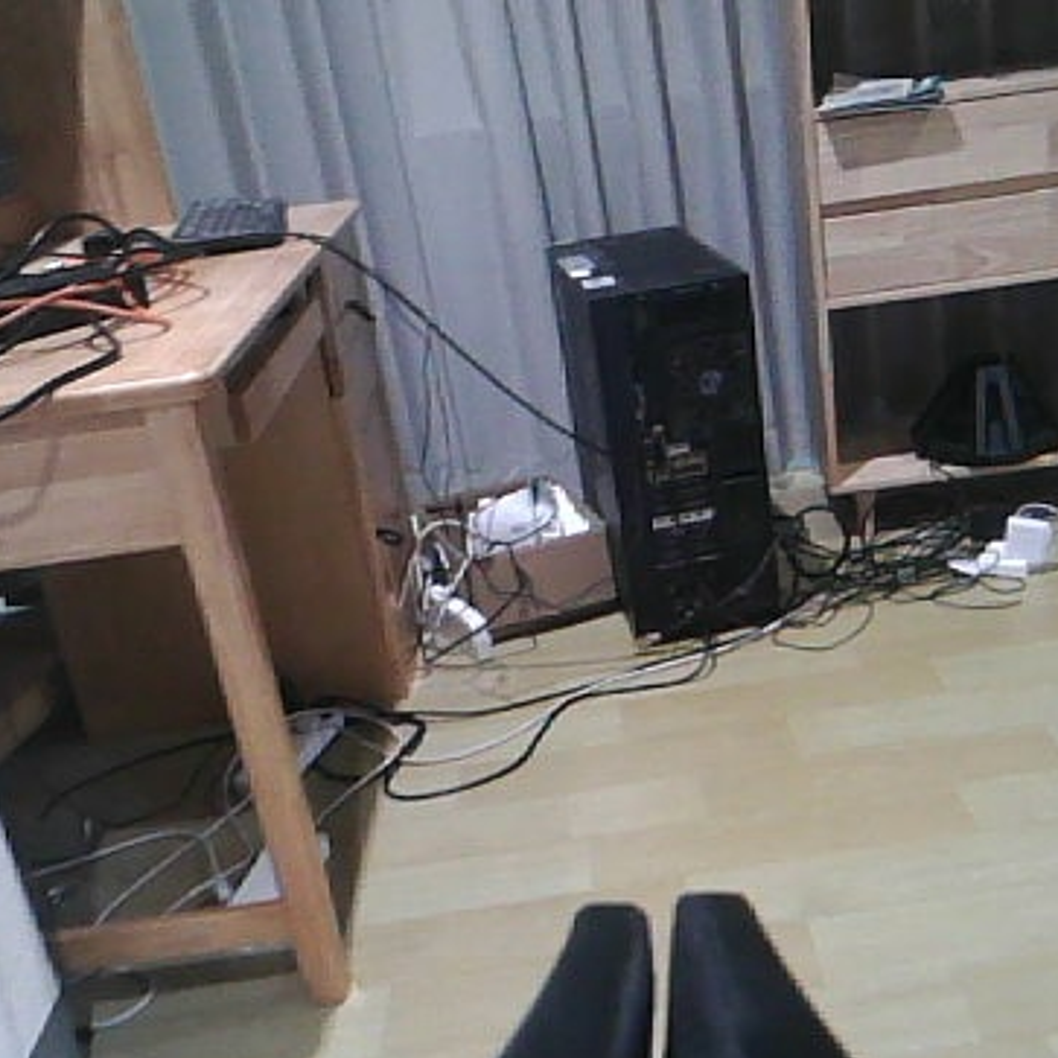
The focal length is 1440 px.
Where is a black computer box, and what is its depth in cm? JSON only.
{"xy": [651, 304], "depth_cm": 215.5}
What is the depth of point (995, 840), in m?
1.76
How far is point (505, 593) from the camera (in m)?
2.45
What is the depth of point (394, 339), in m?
2.78
